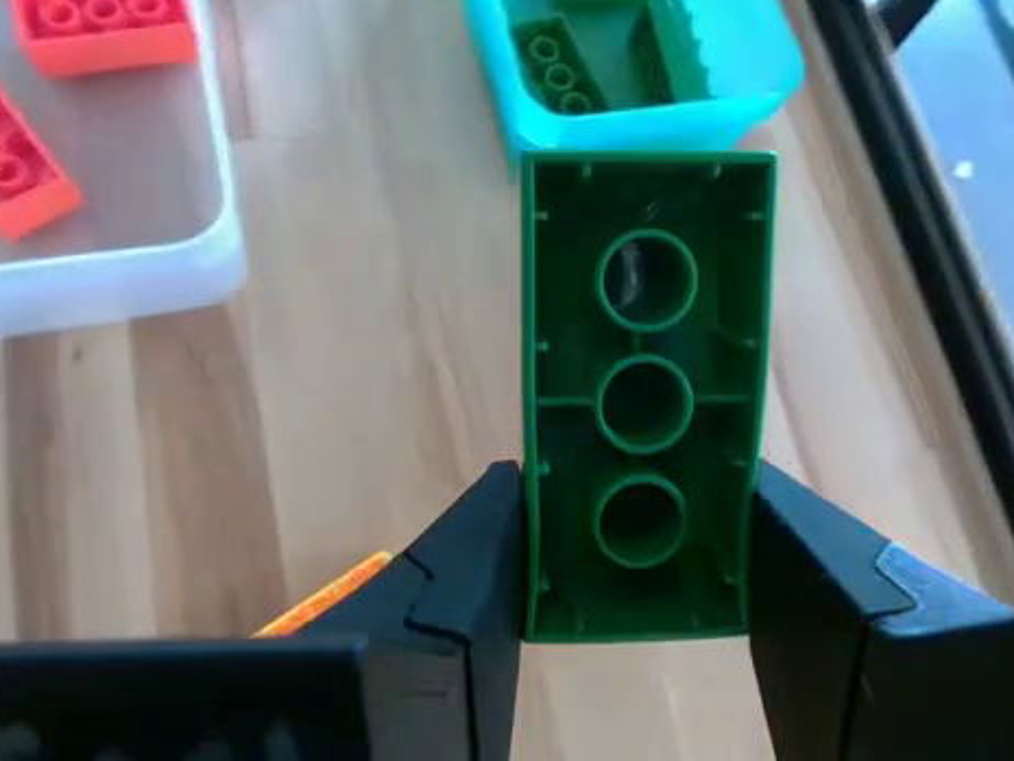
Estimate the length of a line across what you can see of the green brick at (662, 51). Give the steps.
True span ≈ 3.1 cm
Opposite edges: (635, 60), (696, 42)
Span in pixels = √((696 - 635)² + (60 - 42)²) = 64 px
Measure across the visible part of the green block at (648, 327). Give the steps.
True span ≈ 6.2 cm
Opposite edges: (648, 153), (648, 637)
Span in pixels = 637 - 153 = 484 px
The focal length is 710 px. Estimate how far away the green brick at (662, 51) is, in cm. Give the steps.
Distance = focal length × true span / span in pixels = 710 × 3.1 / 64 = 34.4 cm
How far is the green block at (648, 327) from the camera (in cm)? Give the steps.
Distance = focal length × true span / span in pixels = 710 × 6.2 / 484 = 9.1 cm
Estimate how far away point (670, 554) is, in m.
0.10
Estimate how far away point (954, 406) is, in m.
0.35
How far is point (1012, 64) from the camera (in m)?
1.69
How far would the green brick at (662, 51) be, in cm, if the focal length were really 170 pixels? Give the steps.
Distance = focal length × true span / span in pixels = 170 × 3.1 / 64 = 8.2 cm
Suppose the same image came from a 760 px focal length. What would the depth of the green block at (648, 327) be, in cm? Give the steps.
Distance = focal length × true span / span in pixels = 760 × 6.2 / 484 = 9.7 cm
